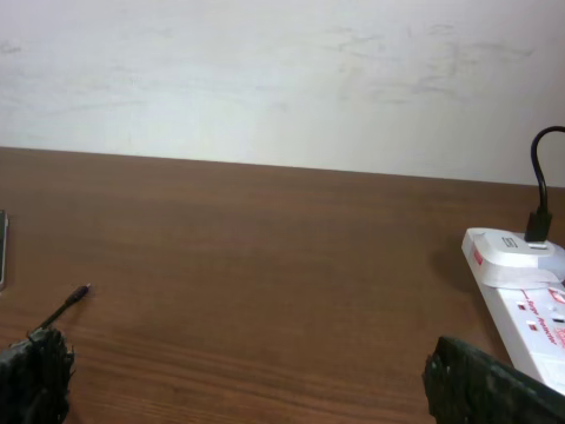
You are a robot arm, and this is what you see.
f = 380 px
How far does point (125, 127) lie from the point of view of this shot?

63.9cm

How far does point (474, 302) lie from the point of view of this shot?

37.0cm

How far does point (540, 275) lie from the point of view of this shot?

34.0cm

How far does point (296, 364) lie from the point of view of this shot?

29.7cm

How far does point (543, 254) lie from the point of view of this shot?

34.0cm

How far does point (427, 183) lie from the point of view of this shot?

60.1cm

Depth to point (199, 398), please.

26.6cm

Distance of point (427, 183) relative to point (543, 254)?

27.3cm

